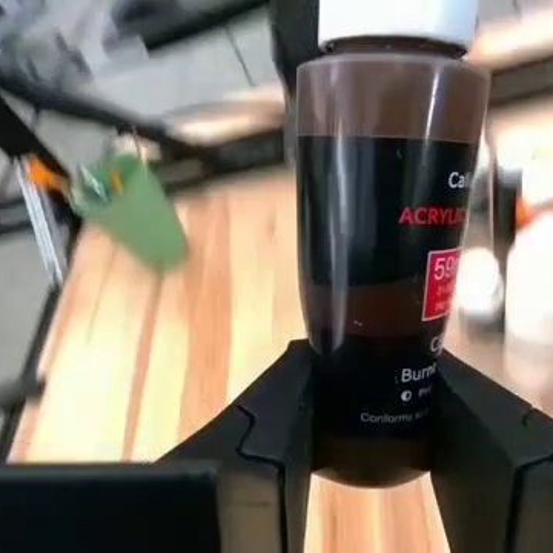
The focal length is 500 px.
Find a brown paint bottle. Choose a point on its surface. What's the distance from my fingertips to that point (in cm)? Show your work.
Where the fingertips would meet: at (370, 363), depth ≈ 10.9 cm
Brown paint bottle: at (390, 231), depth ≈ 7.8 cm
Forward = object depth - fingertip depth = 7.8 - 10.9 = -3.1 cm
Right of the fingertips ≈ 0.0 cm
Down from the fingertips ≈ -2.6 cm
Total distance = sqrt(forward^2 + right^2 + down^2) = sqrt((-3.1)^2 + 0.0^2 + (-2.6)^2) = 4.0 cm
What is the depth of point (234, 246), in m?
0.573
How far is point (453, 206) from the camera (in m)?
0.081
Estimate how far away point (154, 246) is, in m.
0.547
